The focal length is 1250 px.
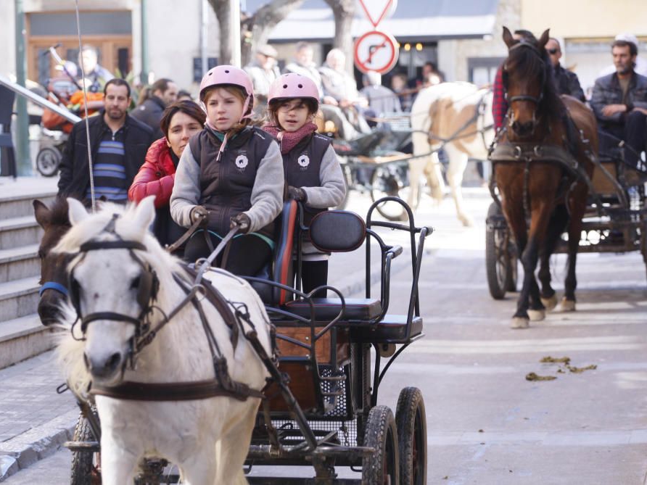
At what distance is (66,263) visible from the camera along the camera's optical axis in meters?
3.95

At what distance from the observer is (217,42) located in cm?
3123

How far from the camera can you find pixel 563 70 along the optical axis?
13.2 metres

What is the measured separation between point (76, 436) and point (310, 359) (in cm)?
100

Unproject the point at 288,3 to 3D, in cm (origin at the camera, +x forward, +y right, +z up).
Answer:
(2337, -66, 446)

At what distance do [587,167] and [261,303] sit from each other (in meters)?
7.80

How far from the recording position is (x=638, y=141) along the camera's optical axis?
1319cm

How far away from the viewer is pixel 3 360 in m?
9.14

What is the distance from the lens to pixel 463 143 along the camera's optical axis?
20596 mm

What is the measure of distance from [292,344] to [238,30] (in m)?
9.63

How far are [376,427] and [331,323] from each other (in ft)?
1.55

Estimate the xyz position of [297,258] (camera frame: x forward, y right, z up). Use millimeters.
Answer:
(5855, -124, -75)

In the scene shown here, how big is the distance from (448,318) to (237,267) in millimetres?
7089

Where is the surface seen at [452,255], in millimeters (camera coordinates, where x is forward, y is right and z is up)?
(17326, 1783, -181)

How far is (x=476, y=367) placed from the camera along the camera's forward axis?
9.90 m

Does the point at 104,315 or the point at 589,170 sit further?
the point at 589,170

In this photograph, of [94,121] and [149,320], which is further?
[94,121]

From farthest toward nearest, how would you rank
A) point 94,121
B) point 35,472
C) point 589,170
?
point 589,170 → point 94,121 → point 35,472

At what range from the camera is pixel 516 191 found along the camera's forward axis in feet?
38.8

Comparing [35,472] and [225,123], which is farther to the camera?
[35,472]

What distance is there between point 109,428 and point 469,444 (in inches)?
147

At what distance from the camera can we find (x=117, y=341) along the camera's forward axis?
3.70m

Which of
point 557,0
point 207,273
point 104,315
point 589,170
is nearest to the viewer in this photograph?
point 104,315
